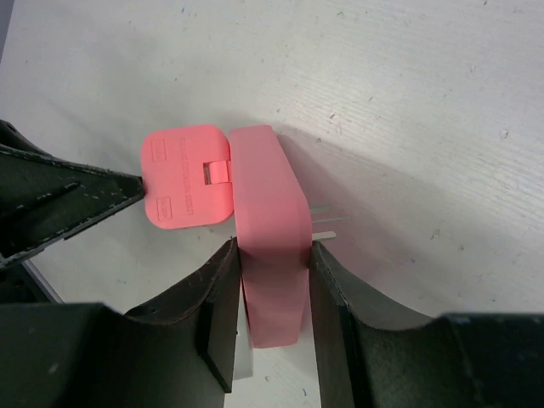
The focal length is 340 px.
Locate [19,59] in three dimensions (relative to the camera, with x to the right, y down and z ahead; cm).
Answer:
(-36.5, -21.1, 46.6)

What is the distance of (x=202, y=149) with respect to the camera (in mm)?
210

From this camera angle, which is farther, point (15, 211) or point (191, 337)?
point (15, 211)

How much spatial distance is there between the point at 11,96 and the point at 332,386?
59.6 centimetres

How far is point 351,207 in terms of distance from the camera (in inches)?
8.64

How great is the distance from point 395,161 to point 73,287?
0.378 m

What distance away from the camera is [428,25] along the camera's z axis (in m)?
0.198

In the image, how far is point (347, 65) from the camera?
0.730 ft

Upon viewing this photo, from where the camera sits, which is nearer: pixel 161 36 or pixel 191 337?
pixel 191 337

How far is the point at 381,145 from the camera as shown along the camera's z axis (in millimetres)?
211

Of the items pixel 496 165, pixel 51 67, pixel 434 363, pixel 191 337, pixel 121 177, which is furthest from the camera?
pixel 51 67

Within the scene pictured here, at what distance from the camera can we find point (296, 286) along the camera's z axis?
0.154 metres

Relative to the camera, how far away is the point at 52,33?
1.381ft

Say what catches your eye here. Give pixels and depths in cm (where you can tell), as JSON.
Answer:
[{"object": "pink socket", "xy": [270, 213], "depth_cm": 13.4}, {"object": "white plug", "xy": [246, 365]}]

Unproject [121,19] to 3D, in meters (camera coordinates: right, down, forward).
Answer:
(-0.165, -0.200, 0.348)

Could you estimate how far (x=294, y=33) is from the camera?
243mm

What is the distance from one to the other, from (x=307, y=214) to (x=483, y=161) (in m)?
0.114

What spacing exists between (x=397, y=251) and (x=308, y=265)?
8.3 cm
